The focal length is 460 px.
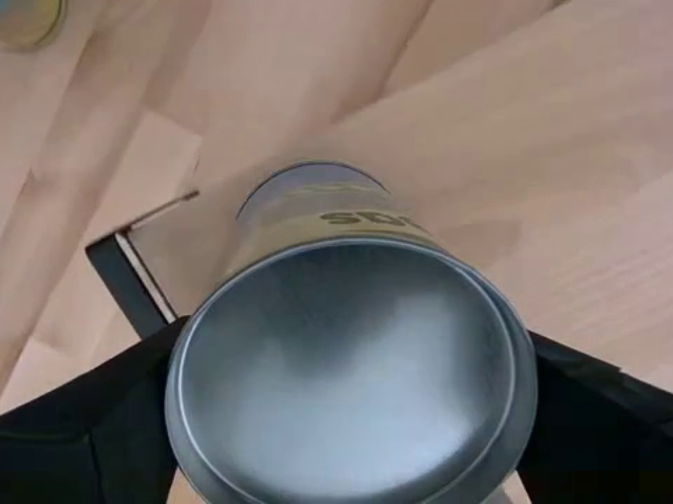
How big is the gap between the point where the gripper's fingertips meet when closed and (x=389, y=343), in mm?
31

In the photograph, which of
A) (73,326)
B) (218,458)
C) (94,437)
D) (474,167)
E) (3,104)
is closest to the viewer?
(94,437)

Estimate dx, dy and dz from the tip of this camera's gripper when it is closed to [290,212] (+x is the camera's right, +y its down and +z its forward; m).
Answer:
(-0.012, -0.028, -0.013)

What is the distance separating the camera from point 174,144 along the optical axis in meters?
0.304

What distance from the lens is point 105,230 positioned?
309 mm

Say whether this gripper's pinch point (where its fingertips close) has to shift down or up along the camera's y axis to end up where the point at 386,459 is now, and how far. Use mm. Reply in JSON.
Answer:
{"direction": "down", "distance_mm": 19}

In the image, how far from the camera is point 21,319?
31.2 cm

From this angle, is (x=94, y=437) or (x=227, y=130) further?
(x=227, y=130)

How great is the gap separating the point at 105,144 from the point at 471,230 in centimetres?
24.4

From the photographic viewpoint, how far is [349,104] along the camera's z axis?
316 millimetres

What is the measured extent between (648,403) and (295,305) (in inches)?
2.09

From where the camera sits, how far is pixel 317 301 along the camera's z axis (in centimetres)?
7.6

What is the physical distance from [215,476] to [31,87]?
307 millimetres

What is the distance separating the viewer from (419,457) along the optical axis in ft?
0.279

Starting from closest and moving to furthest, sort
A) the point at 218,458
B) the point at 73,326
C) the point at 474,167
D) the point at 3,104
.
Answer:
the point at 218,458, the point at 474,167, the point at 3,104, the point at 73,326

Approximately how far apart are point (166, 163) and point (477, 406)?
27.8 centimetres

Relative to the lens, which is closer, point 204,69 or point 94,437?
point 94,437

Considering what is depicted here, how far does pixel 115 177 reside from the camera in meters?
0.302

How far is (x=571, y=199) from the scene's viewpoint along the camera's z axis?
198mm

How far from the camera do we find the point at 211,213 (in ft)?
0.577

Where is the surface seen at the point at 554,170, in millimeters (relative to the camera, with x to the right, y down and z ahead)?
(89, -34, 194)

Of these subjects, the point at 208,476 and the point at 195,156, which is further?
the point at 195,156

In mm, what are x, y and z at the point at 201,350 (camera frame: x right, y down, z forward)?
(-23, 17, 76)

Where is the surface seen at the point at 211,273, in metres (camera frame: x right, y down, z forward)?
(-0.051, 0.009, 0.180)

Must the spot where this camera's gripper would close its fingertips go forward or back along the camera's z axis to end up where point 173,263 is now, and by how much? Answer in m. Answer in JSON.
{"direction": "forward", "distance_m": 0.068}
